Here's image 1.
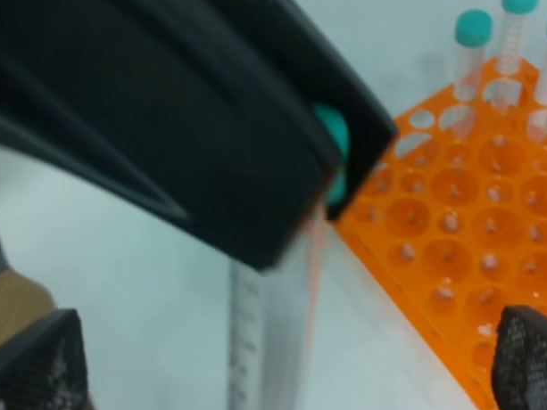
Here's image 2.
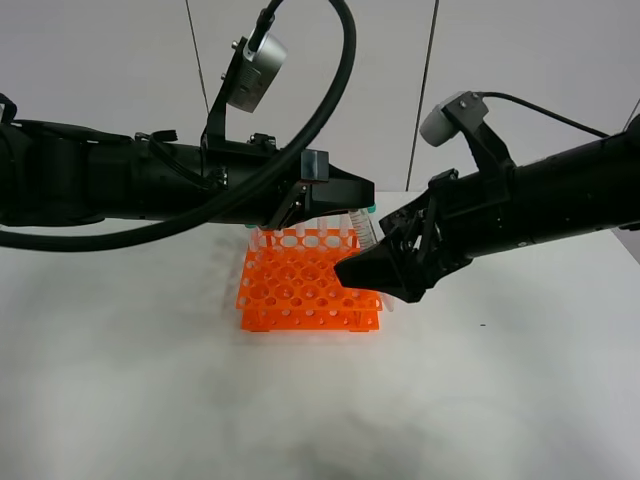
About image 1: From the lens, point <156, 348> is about 39.0 centimetres away.
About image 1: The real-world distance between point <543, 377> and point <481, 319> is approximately 21.3 centimetres.
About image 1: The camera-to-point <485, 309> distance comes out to 31.1 centimetres.
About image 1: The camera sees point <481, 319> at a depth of 30.8 centimetres.
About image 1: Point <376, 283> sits 38.0 centimetres from the camera.
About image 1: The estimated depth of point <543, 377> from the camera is 10.7 centimetres.
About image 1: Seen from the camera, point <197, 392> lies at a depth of 37.0 centimetres.
